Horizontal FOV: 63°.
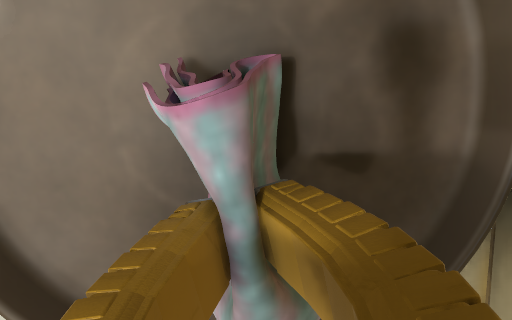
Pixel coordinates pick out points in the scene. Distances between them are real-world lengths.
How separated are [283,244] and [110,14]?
5.66 inches

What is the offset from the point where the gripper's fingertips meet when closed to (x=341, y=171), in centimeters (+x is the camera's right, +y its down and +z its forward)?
(5.2, -2.0, 6.5)

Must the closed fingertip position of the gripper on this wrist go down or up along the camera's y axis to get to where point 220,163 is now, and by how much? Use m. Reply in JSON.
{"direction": "up", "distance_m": 0.025}

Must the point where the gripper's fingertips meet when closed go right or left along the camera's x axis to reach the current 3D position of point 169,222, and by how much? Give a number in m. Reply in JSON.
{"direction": "left", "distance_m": 0.026}

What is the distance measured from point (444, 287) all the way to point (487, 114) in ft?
0.56

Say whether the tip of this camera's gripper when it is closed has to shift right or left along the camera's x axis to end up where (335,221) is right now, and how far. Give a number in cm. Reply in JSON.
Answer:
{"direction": "right", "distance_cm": 2.7}

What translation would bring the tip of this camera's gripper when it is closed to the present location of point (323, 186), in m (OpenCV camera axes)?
(0.042, -0.011, 0.067)

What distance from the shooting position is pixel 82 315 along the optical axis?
102mm

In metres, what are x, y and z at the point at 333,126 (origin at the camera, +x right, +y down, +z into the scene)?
(0.041, -0.018, 0.224)

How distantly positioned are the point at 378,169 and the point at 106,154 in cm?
14.8

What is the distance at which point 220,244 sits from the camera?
0.15m

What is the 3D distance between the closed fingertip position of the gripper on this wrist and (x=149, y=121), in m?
0.09

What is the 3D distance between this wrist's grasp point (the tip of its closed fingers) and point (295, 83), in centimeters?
8.7

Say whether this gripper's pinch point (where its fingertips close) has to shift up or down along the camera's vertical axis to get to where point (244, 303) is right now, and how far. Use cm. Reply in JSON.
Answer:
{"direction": "down", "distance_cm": 2.6}

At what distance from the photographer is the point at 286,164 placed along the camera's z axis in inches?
9.00

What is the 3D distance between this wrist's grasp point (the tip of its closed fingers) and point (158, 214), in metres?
0.08

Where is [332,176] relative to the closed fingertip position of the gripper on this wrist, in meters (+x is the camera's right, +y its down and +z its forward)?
(0.047, -0.017, 0.065)

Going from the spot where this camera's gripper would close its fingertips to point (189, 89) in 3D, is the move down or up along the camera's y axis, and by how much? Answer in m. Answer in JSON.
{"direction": "up", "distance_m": 0.049}

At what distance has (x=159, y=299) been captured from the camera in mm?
109

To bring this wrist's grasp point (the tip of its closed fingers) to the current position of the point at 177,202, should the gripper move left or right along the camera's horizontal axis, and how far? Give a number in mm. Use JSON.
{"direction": "left", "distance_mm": 39}
